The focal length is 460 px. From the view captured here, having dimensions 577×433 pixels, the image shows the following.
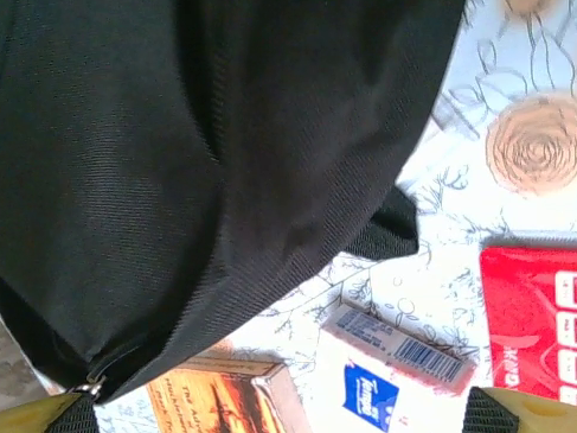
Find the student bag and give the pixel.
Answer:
(165, 131)

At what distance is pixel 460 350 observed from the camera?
0.221 m

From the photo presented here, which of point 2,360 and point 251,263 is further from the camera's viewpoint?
point 2,360

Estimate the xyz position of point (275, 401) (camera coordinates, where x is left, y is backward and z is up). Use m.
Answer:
(0.009, -0.298, -0.121)

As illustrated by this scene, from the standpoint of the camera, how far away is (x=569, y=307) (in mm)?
176

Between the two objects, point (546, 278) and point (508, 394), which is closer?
point (508, 394)

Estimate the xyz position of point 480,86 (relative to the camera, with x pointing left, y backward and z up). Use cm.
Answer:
(-7.3, -17.9, 4.9)

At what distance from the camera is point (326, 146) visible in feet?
0.455

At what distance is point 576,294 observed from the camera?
0.173m

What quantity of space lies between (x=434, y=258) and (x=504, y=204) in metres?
0.041

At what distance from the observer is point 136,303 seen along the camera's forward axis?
159 mm

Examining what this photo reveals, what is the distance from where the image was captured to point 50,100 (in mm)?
174

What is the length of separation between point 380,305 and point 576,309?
9.2 cm

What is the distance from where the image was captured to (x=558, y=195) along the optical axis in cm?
17.4

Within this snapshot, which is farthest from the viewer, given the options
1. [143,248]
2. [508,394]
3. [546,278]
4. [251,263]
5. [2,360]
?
[2,360]

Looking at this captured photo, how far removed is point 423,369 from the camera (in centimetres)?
21.3

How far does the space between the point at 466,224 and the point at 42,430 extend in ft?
0.576
